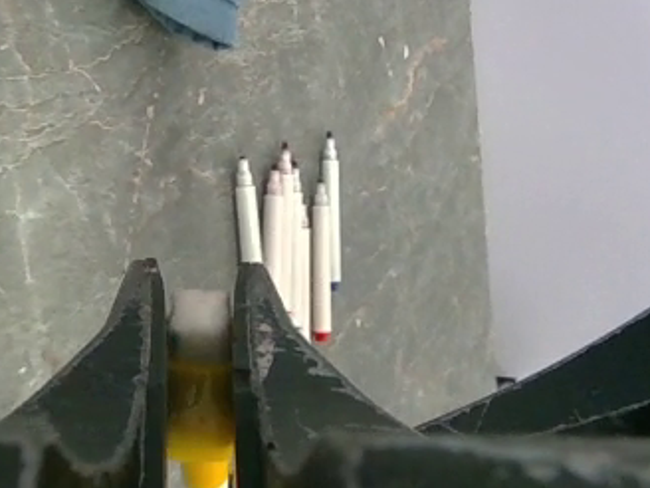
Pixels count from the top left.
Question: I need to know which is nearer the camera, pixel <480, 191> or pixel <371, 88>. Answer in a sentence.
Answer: Pixel <371, 88> sits closer.

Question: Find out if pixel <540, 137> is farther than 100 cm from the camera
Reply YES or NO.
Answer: NO

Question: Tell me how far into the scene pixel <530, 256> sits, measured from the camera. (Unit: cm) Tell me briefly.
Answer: Roughly 77.5 cm from the viewpoint.

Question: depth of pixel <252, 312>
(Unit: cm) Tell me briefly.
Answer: Estimated at 11.3 cm.

